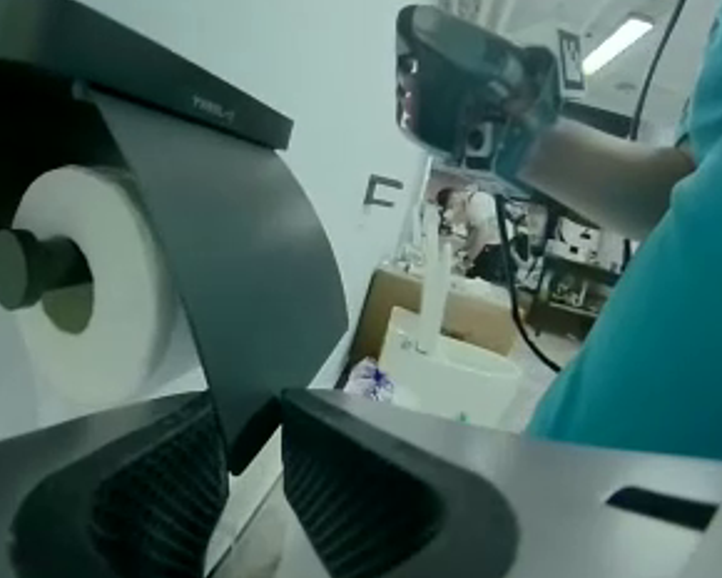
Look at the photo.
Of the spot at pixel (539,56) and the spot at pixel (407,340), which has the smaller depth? The spot at pixel (539,56)
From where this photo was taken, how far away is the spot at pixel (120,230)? 10.0 cm
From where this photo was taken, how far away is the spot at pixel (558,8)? 239.5 cm
